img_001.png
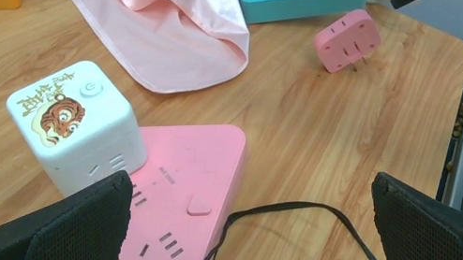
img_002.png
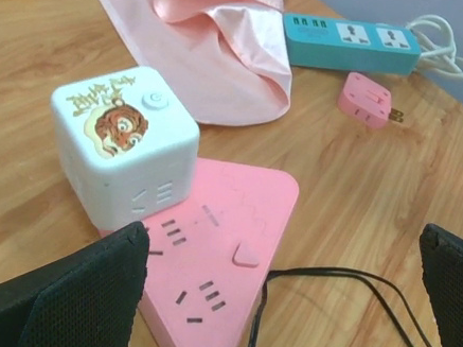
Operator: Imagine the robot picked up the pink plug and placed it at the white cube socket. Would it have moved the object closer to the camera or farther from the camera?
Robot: closer
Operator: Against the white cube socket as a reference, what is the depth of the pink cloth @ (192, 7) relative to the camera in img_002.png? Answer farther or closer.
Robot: farther
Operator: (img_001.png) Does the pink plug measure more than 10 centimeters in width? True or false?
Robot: false
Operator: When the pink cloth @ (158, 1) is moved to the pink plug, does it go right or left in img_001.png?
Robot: right
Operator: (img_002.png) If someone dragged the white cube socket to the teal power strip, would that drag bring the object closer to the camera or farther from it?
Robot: farther
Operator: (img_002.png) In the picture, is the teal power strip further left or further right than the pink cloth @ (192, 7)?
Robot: right
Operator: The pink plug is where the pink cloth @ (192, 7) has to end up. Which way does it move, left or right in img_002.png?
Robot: right
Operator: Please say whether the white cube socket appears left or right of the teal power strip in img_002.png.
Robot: left
